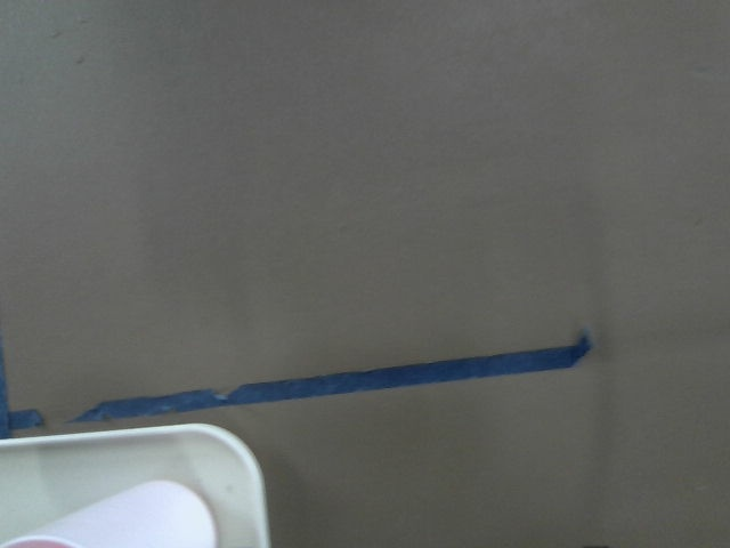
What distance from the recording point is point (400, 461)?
0.258 m

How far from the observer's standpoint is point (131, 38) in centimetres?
28.2

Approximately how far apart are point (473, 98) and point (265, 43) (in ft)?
0.361

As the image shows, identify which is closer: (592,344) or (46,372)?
(592,344)

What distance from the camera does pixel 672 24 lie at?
0.793 feet

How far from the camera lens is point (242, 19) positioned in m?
0.272

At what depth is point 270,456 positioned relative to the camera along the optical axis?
26.8 centimetres

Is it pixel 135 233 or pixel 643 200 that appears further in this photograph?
pixel 135 233

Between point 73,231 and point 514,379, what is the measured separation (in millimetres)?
243

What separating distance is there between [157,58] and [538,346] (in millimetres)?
244

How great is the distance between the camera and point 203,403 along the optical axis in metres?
0.273

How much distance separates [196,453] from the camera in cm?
27.1

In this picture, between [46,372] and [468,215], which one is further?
[46,372]

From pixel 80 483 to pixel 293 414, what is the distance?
12.4 centimetres

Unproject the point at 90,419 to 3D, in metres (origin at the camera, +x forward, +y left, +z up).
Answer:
(0.282, 0.148, -0.079)

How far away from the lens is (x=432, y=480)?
10.09 inches

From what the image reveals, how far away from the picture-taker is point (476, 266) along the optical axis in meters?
0.254

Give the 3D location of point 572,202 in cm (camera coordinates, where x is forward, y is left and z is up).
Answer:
(24.8, -9.7, 3.3)

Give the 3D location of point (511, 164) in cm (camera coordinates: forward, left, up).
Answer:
(25.2, -6.9, 5.1)

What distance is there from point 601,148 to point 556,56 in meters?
0.049

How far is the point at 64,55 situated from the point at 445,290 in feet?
0.795
